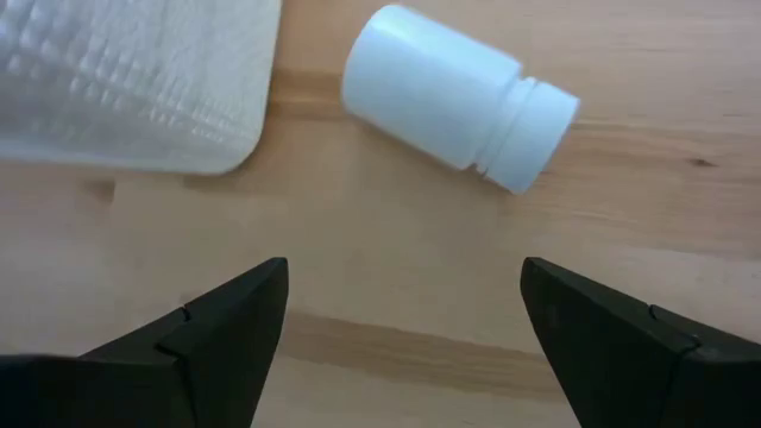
Teleop here, how wide is the white tube so I can set the jaws?

The white tube: about 0.039 m.

Can u tell how long the white tube is

0.072 m.

From where this photo was taken, how far away is the white tube?

About 0.123 m.

